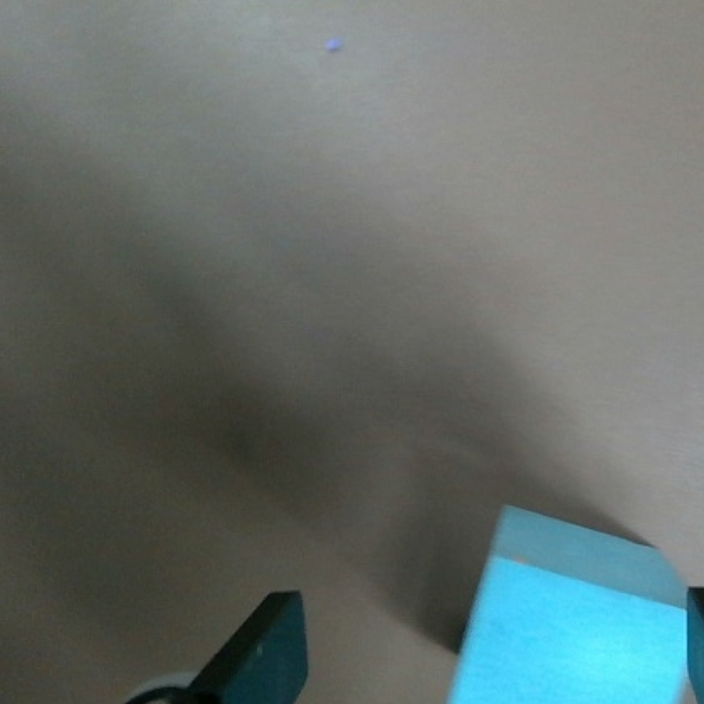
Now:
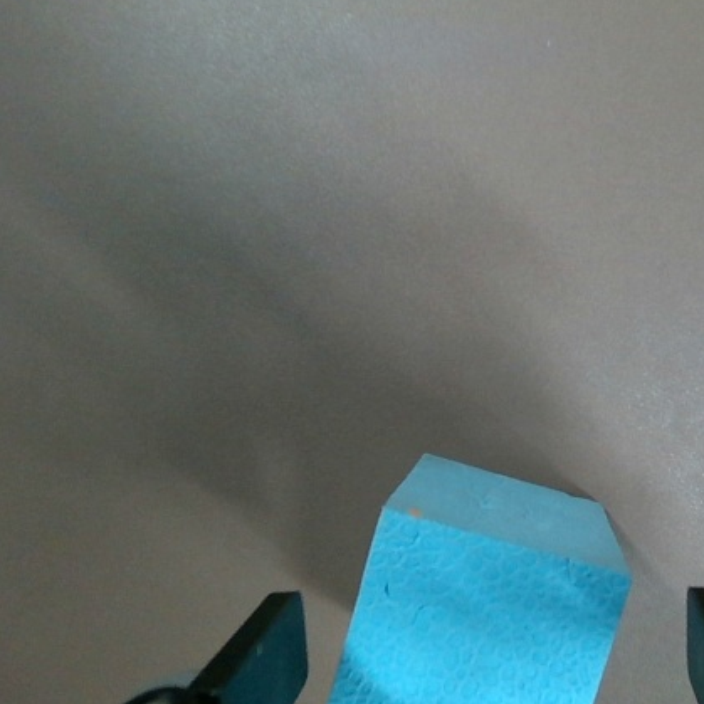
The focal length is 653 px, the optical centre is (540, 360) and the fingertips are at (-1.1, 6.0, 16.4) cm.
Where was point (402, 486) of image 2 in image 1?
[497, 535]
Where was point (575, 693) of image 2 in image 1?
out of view
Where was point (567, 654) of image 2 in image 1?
[641, 678]
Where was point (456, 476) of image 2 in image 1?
[540, 526]
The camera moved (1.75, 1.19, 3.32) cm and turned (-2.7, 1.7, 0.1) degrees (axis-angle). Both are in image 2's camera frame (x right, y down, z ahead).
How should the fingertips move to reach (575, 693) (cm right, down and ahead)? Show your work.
In image 1: out of view, so can't triangulate
Depth: about 14.7 cm
Right of the camera = (x - centre x) * depth / focal length = (575 - 540) * 14.7 / 653 = 0.8 cm
Down from the camera = (y - centre y) * depth / focal length = (693 - 360) * 14.7 / 653 = 7.5 cm
Offset = (right, down, depth) - fingertips = (0.8, 7.5, 14.7) - (-1.1, 6.0, 16.4) = (1.9, 1.5, -1.7) cm
If I closed now, would that point be between the fingertips? maybe
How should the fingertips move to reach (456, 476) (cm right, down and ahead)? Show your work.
In image 1: (540, 526)
Lens distortion: small
Without the rotation = (540, 526) rotated by (2.7, -1.7, -0.1) degrees = (521, 494)
Parallax in x = 521 - 456 = 65 px
Pixels from centre = 521 - 540 = -19 px
Depth = (focal length * move right - pixels from centre * move ahead) / parallax = (653 * 1.75 - (-19) * 3.32) / 65 = (1142.75 - (-63.08)) / 65 = 1205.83 / 65 = 18.6 cm
Right of the camera = (x - centre x) * depth / focal length = (456 - 540) * 18.6 / 653 = -2.4 cm
Down from the camera = (y - centre y) * depth / focal length = (476 - 360) * 18.6 / 653 = 3.3 cm
Offset = (right, down, depth) - fingertips = (-2.4, 3.3, 18.6) - (-1.1, 6.0, 16.4) = (-1.3, -2.7, 2.2) cm
If I closed now, would that point be between the fingertips? no
